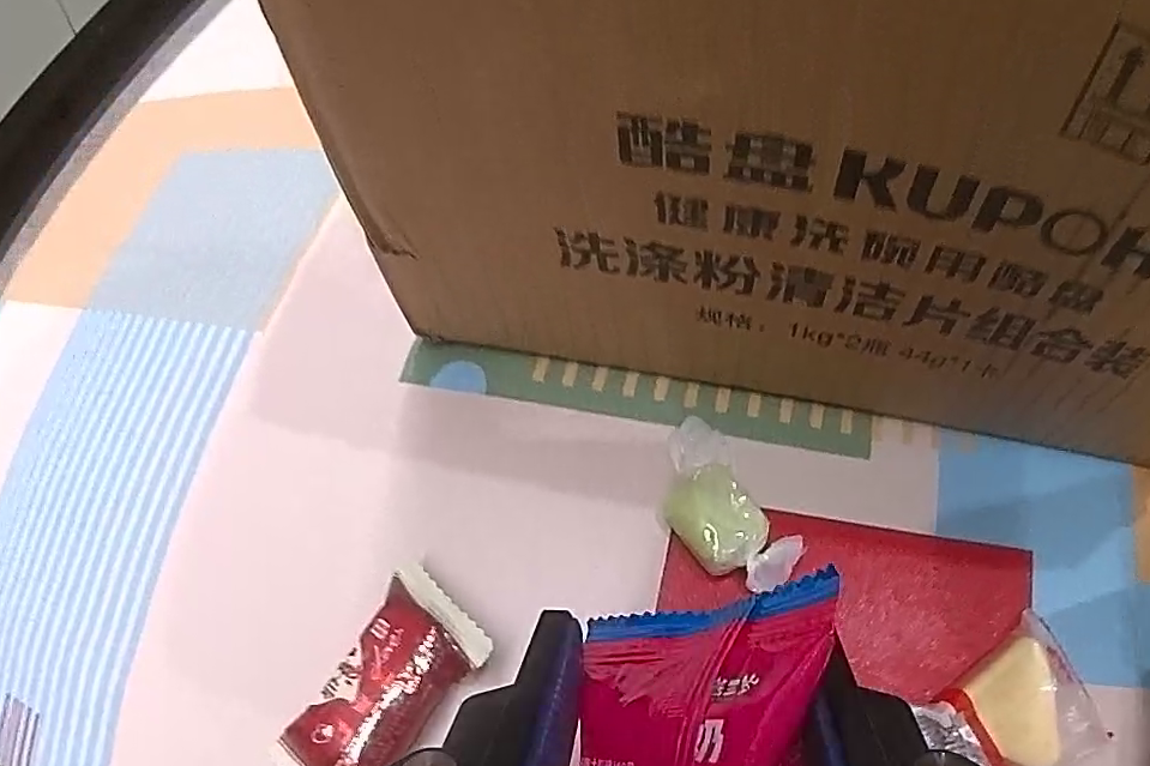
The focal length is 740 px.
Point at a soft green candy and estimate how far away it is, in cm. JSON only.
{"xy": [722, 526], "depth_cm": 17.4}
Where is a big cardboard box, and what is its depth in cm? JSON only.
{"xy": [754, 44], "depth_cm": 9.6}
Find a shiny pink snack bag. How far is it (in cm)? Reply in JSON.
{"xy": [694, 699], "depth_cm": 9.4}
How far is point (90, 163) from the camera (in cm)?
25.7
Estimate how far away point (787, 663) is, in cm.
9.3
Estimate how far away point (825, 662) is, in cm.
9.5
